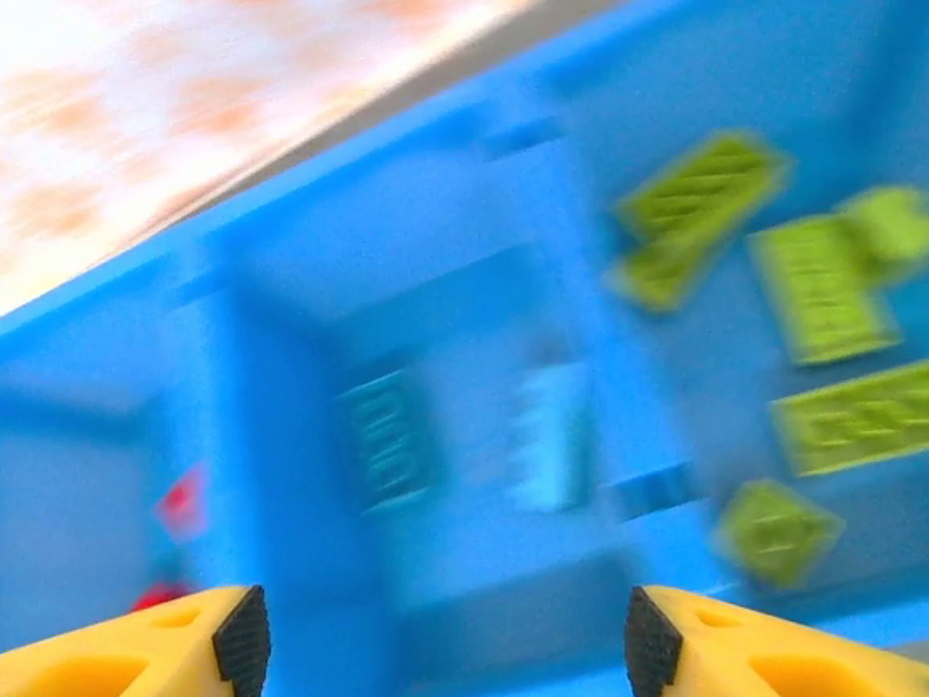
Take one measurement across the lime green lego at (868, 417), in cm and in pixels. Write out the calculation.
Actual span ≈ 3.2 cm
Endpoints: (859, 379), (878, 460)
Span in the image = √((878 - 859)² + (460 - 379)²) = 83 px
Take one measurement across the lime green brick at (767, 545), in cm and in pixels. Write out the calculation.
Actual span ≈ 3.6 cm
Endpoints: (751, 573), (799, 496)
Span in the image = √((799 - 751)² + (573 - 496)²) = 91 px
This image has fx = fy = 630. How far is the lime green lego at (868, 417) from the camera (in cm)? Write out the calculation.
Depth = focal length × actual span / span in the image = 630 × 3.2 / 83 = 24.3 cm
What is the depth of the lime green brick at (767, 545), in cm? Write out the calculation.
Depth = focal length × actual span / span in the image = 630 × 3.6 / 91 = 24.9 cm
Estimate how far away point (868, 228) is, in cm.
25.4
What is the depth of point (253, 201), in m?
0.268
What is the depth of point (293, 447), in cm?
27.6
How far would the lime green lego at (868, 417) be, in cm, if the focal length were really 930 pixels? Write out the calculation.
Depth = focal length × actual span / span in the image = 930 × 3.2 / 83 = 35.9 cm
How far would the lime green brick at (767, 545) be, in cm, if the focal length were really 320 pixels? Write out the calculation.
Depth = focal length × actual span / span in the image = 320 × 3.6 / 91 = 12.7 cm
